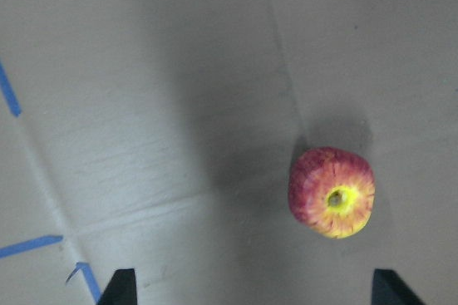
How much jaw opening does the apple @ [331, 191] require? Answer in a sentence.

In reality, the apple @ [331, 191] is 2.4 in wide.

